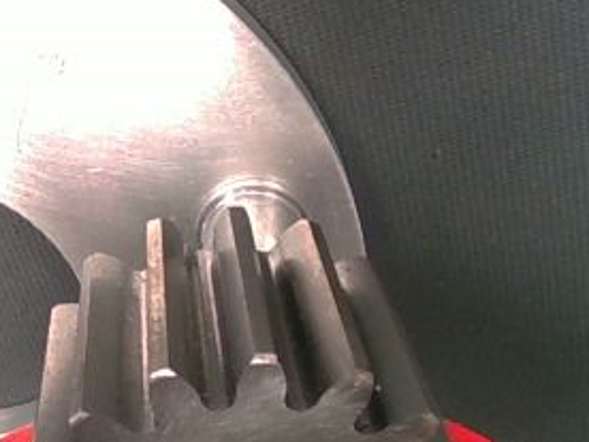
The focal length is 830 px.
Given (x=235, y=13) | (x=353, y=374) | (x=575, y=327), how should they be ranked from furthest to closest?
(x=575, y=327)
(x=235, y=13)
(x=353, y=374)

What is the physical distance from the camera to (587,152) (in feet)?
0.423

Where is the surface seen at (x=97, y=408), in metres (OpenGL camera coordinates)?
(-0.018, -0.017, -0.072)

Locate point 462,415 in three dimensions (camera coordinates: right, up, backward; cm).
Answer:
(2.9, -3.4, -15.0)

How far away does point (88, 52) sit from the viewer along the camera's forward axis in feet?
0.362

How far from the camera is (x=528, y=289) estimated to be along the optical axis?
0.139 metres

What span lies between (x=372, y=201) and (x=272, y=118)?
0.023 metres

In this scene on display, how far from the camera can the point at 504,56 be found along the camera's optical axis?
0.398 feet

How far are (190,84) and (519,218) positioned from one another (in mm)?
55

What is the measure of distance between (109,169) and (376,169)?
0.040 m

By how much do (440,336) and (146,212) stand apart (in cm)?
5.4

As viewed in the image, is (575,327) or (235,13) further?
(575,327)

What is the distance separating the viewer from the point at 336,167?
0.398 feet

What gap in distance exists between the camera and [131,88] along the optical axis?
0.372 ft

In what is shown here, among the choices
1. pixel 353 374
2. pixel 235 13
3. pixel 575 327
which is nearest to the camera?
pixel 353 374

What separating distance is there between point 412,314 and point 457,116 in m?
0.034

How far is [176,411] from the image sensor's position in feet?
0.239

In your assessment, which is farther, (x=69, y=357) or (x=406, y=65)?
(x=406, y=65)

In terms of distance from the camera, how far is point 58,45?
0.360 feet

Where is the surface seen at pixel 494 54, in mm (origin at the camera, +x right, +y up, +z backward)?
(27, 23, -121)

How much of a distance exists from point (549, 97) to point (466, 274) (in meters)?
0.030

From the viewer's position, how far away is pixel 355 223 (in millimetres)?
127

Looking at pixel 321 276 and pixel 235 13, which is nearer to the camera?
pixel 321 276
